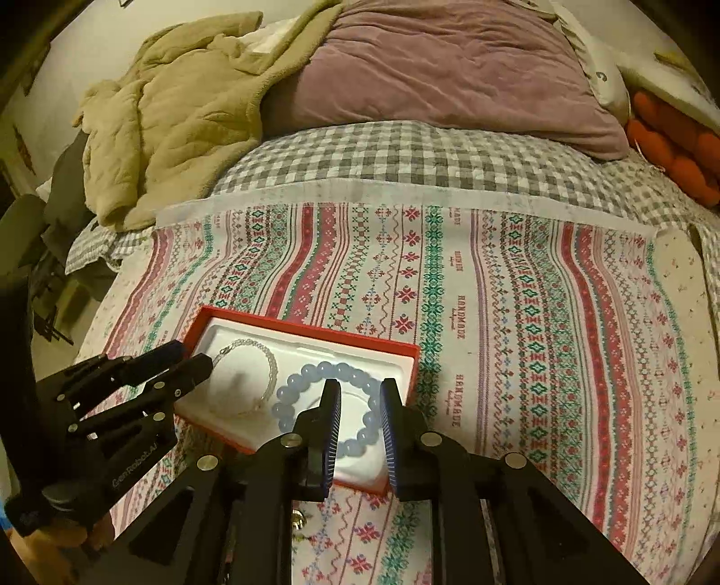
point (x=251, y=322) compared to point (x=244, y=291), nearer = Point (x=251, y=322)
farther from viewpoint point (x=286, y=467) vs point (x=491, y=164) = Point (x=491, y=164)
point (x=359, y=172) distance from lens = 31 centimeters
